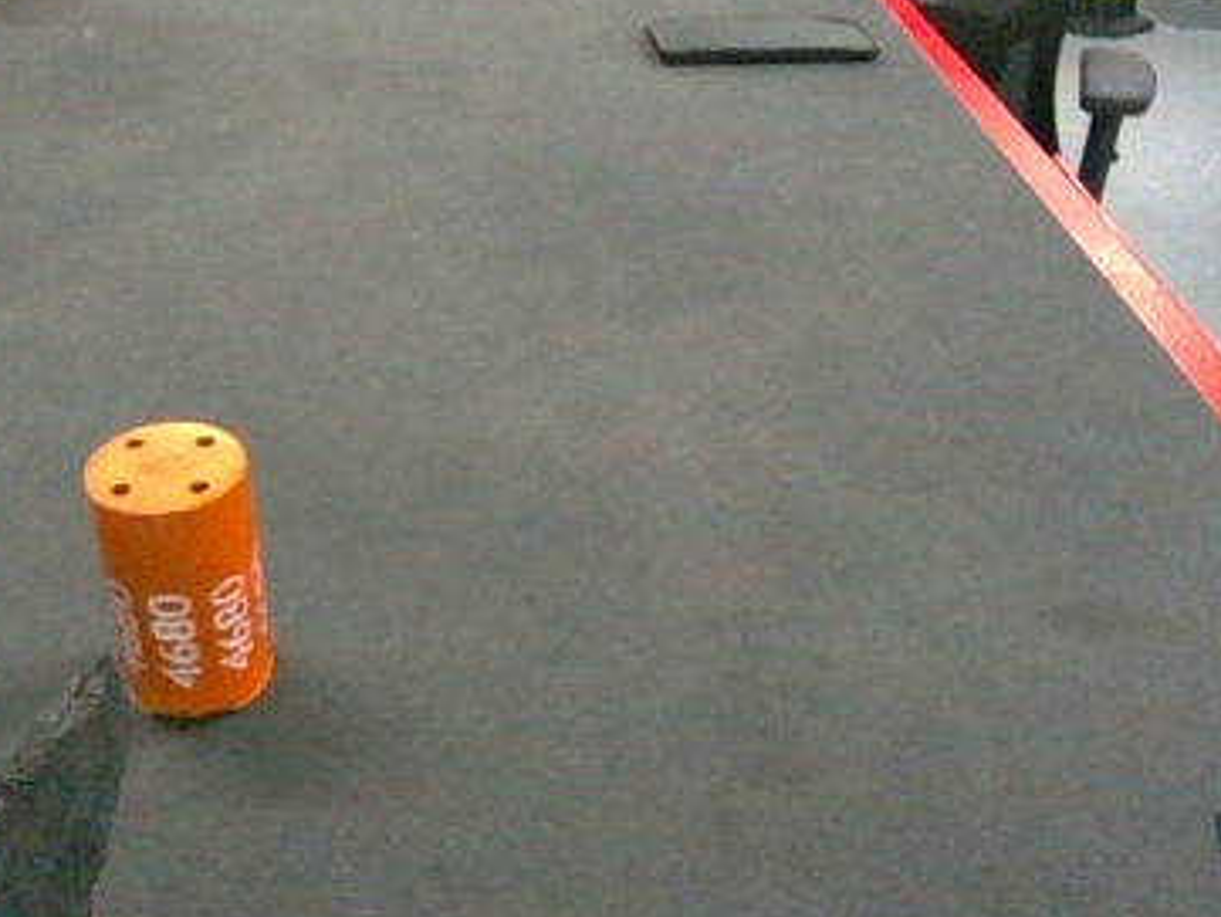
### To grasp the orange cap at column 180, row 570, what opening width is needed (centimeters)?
4.3 cm.

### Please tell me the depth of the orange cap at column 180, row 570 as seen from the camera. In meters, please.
0.373 m.

